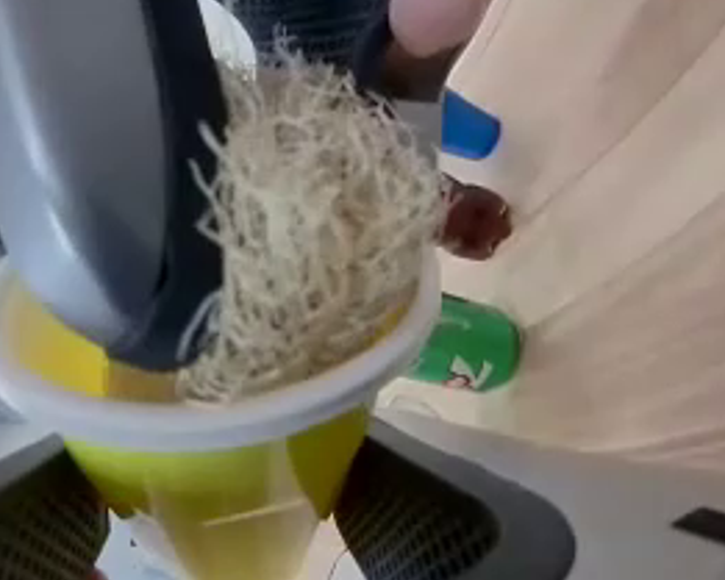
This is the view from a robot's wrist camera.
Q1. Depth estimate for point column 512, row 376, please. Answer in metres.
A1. about 0.319 metres

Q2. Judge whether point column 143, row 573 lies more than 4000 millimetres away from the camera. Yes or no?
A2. no

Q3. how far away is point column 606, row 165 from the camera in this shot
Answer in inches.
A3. about 11.1 inches

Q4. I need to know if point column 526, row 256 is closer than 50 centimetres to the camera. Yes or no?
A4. yes

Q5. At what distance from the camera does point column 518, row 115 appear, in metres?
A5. about 0.376 metres

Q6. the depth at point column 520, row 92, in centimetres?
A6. about 37.8 centimetres

